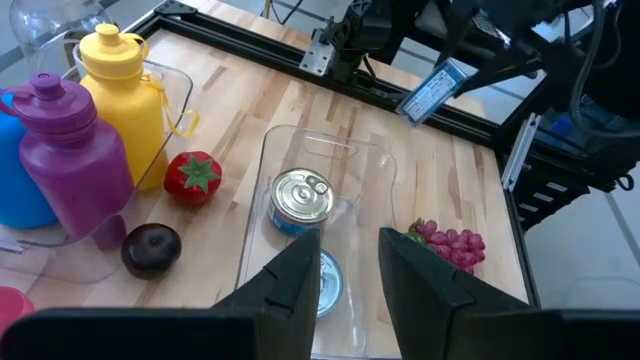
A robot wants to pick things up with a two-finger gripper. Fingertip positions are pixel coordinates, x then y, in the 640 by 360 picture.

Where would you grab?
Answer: [[265, 197], [328, 221]]

